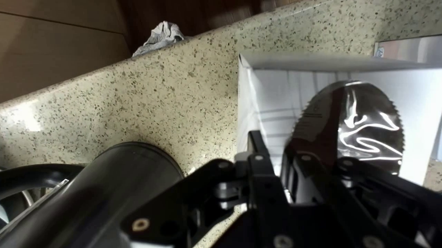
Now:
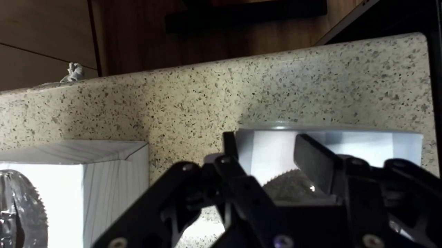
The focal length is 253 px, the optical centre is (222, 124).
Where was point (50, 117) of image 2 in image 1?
[186, 73]
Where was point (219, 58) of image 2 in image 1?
out of view
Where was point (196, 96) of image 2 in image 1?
[322, 26]
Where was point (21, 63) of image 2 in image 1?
[70, 39]
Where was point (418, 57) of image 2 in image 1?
out of view
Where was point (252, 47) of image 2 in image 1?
out of view
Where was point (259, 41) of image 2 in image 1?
out of view
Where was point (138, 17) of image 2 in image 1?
out of view
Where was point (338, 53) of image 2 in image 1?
out of view
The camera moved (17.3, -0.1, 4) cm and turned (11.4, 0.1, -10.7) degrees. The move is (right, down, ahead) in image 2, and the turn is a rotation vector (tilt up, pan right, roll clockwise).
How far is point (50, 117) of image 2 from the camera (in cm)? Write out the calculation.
Same point in image 1: (186, 73)
Lens distortion: small
Without the rotation = (186, 73) rotated by (-11.4, -0.1, 10.7) degrees = (192, 118)
Disparity in x = 192 - 50 = 142 px
Pixels from centre = 192 - 222 = -30 px
Depth = (focal length × move right - pixels from centre × move ahead) / disparity = (253 × 17.3 - (-30) × 4) / 142 = (4376.9 - (-120)) / 142 = 4496.9 / 142 = 31.7 cm
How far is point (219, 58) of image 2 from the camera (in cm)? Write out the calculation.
Same point in image 1: out of view, so can't triangulate
Depth by eye ≈ 114.7 cm
